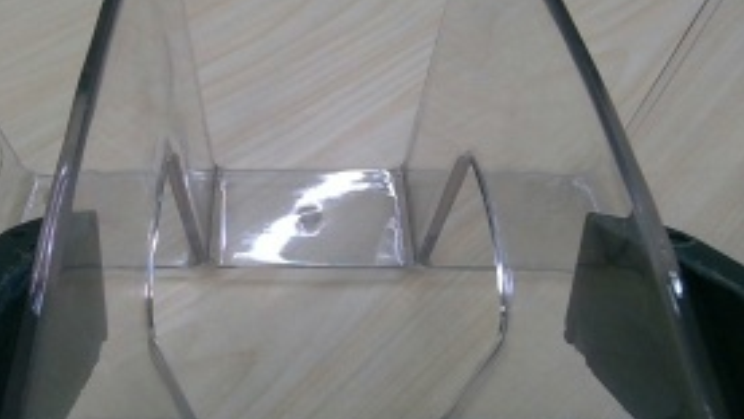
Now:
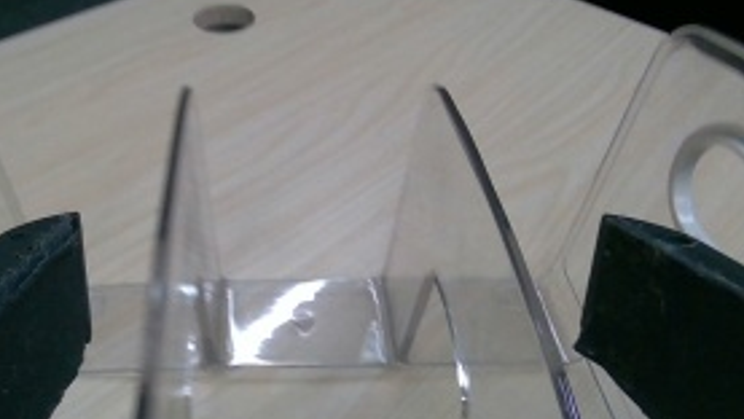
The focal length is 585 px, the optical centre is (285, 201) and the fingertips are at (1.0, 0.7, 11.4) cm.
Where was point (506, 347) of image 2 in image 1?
[551, 250]
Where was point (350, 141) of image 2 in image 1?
[373, 14]
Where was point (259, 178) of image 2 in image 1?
[264, 56]
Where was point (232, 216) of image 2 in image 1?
[230, 98]
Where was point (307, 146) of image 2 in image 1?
[322, 20]
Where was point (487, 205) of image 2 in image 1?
[564, 48]
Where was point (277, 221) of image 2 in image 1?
[283, 105]
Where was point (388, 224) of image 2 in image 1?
[412, 108]
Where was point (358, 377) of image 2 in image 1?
[372, 280]
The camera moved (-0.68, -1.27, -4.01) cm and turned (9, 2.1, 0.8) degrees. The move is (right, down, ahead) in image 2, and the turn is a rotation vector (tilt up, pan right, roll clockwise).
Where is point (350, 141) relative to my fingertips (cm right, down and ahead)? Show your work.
Match in image 1: (373, 14)
Lens distortion: small
Without the rotation = (373, 14) rotated by (-9, -2.1, -0.8) degrees = (346, 111)
Parallax in y = 111 - 141 = -30 px
Pixels from centre = 111 - 201 = -90 px
Depth = (focal length · move down - pixels from centre · move ahead) / parallax = (585 · (-1.27) - (-90) · (-4.01)) / (-30) = (-742.95 - 360.9) / (-30) = -1103.85 / (-30) = 36.8 cm
Right of the camera = (x - centre x) · depth / focal length = (350 - 285) · 36.8 / 585 = 4.1 cm
Down from the camera = (y - centre y) · depth / focal length = (141 - 201) · 36.8 / 585 = -3.8 cm
Offset = (right, down, depth) - fingertips = (4.1, -3.8, 36.8) - (1.0, 0.7, 11.4) = (3.1, -4.5, 25.4) cm
Is that point where the fingertips would close? no
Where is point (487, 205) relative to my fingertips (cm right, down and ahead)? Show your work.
Match in image 1: (564, 48)
Lens distortion: small
Without the rotation = (564, 48) rotated by (-9, -2.1, -0.8) degrees = (529, 141)
Parallax in y = 141 - 205 = -64 px
Pixels from centre = 141 - 201 = -60 px
Depth = (focal length · move down - pixels from centre · move ahead) / parallax = (585 · (-1.27) - (-60) · (-4.01)) / (-64) = (-742.95 - 240.6) / (-64) = -983.55 / (-64) = 15.4 cm
Right of the camera = (x - centre x) · depth / focal length = (487 - 285) · 15.4 / 585 = 5.3 cm
Down from the camera = (y - centre y) · depth / focal length = (205 - 201) · 15.4 / 585 = 0.1 cm
Offset = (right, down, depth) - fingertips = (5.3, 0.1, 15.4) - (1.0, 0.7, 11.4) = (4.3, -0.6, 4.0) cm
Is that point where the fingertips would close? no
